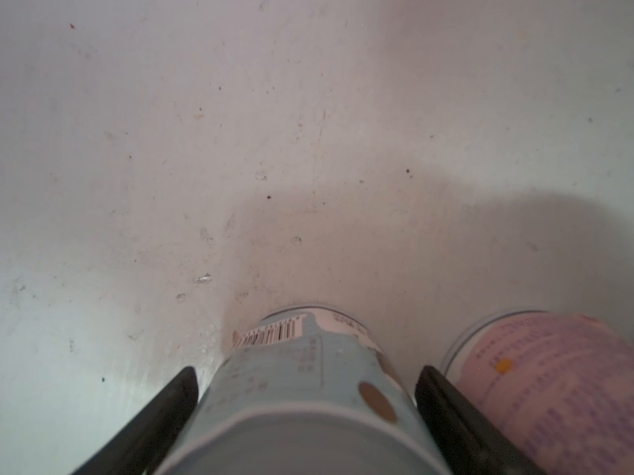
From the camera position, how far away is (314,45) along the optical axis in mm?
106

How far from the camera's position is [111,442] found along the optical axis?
0.062 meters

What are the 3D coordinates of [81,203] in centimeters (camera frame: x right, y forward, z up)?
(-9.9, 10.6, 1.3)

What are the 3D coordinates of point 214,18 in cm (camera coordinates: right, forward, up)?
(-4.2, 10.4, 8.3)

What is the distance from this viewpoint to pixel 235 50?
105 millimetres

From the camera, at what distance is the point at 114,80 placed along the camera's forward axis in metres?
0.105

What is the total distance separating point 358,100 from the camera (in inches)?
4.23

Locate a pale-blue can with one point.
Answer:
(276,358)

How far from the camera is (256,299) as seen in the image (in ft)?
0.366

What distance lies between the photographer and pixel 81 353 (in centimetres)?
11.0

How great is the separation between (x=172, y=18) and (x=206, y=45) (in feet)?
0.057

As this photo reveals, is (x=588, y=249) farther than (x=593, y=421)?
Yes

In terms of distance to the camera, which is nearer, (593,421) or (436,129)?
(593,421)

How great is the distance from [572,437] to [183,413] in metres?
0.103

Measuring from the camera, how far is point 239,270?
11.1 centimetres

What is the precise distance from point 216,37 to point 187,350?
12.2 cm

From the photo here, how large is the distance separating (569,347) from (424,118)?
85mm
